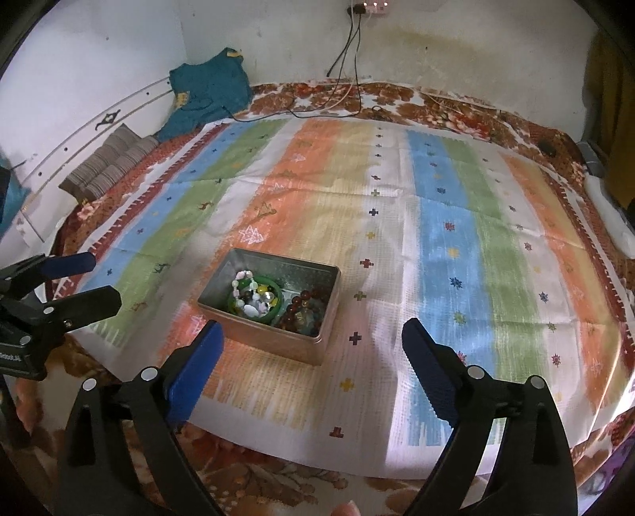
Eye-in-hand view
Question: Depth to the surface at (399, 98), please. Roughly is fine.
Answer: The surface at (399, 98) appears at a camera distance of 0.77 metres.

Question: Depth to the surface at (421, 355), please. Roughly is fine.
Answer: The surface at (421, 355) appears at a camera distance of 0.09 metres.

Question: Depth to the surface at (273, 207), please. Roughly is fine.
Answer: The surface at (273, 207) appears at a camera distance of 0.43 metres.

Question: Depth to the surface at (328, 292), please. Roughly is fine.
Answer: The surface at (328, 292) appears at a camera distance of 0.29 metres.

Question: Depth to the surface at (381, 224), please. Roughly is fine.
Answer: The surface at (381, 224) appears at a camera distance of 0.39 metres.

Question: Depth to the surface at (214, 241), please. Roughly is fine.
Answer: The surface at (214, 241) appears at a camera distance of 0.38 metres.

